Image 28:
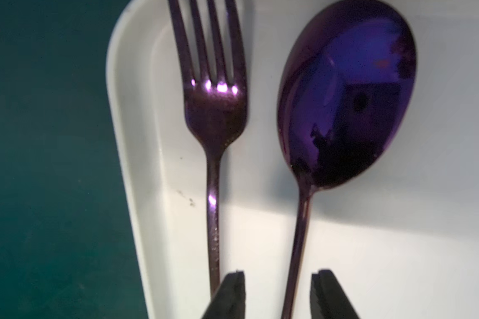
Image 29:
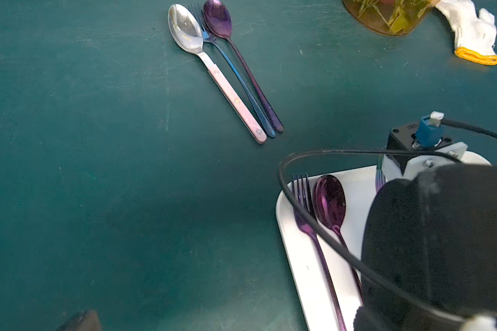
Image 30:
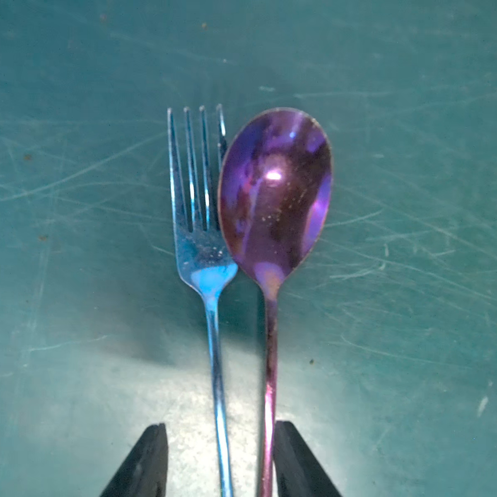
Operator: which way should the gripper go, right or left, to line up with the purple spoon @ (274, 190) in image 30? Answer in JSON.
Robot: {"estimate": "right"}
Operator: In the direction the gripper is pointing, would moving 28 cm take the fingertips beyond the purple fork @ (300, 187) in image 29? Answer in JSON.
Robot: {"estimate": true}
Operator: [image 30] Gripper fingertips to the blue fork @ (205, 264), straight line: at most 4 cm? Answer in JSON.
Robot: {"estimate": false}
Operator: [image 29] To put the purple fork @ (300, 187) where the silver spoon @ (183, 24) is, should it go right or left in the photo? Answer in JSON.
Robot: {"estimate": "left"}
